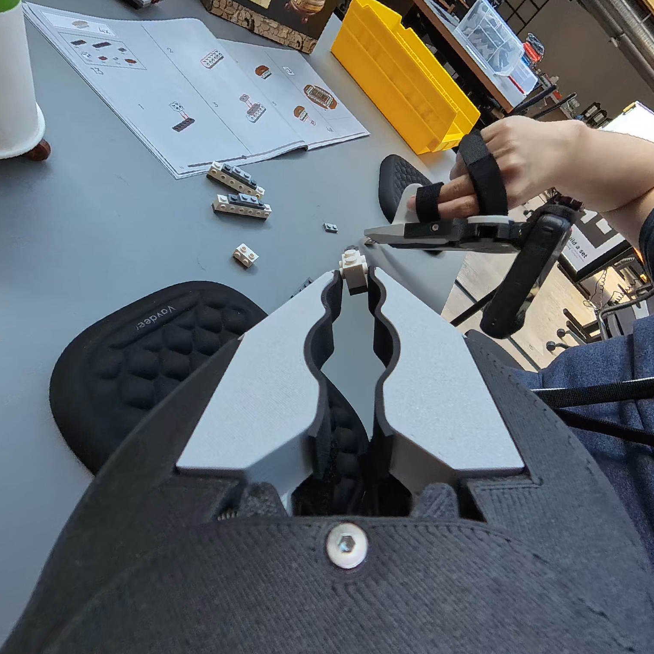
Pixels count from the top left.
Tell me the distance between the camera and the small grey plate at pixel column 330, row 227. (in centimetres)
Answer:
36.6 cm
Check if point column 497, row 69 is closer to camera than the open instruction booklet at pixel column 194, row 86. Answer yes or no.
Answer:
no
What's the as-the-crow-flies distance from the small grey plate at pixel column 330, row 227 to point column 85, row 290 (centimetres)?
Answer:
22.7 cm
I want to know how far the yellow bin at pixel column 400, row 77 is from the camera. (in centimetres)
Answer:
58.6 cm
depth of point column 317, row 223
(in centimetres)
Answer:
36.3 cm
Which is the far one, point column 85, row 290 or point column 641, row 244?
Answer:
point column 641, row 244
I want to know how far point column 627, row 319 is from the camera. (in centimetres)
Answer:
208.9 cm
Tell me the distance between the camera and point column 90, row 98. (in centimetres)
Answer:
27.4 cm
